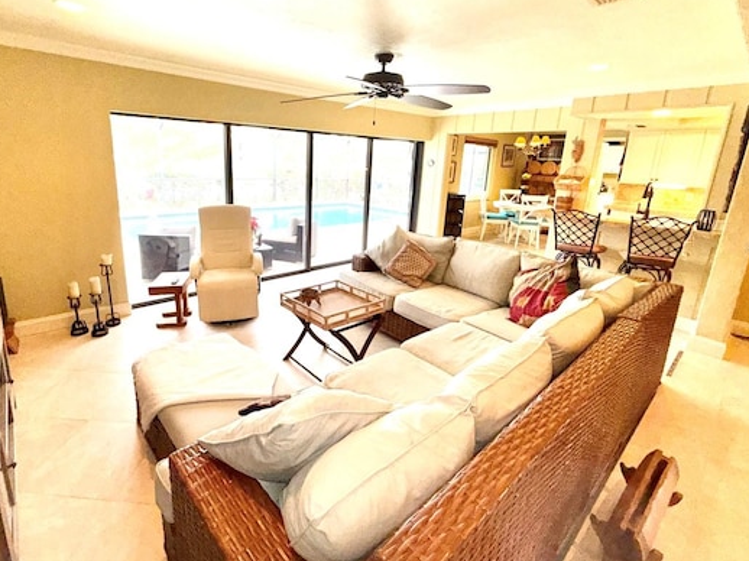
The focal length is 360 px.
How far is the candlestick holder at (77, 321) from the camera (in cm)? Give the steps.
Edges: (73, 297), (80, 336)
Actual span ≈ 33.7 cm
Span in pixels = √((80 - 73)² + (336 - 297)²) = 40 px
Distance from the camera = focal length × actual span / span in pixels = 360 × 33.7 / 40 = 303.3 cm
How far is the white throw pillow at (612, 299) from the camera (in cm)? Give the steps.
Edges: (599, 305), (631, 278)
Actual span ≈ 23.5 cm
Span in pixels = √((631 - 599)² + (305 - 278)²) = 42 px
Distance from the camera = focal length × actual span / span in pixels = 360 × 23.5 / 42 = 201.4 cm
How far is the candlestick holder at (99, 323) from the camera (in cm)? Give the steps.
Edges: (98, 295), (100, 337)
Actual span ≈ 37.2 cm
Span in pixels = √((100 - 98)² + (337 - 295)²) = 42 px
Distance from the camera = focal length × actual span / span in pixels = 360 × 37.2 / 42 = 318.9 cm
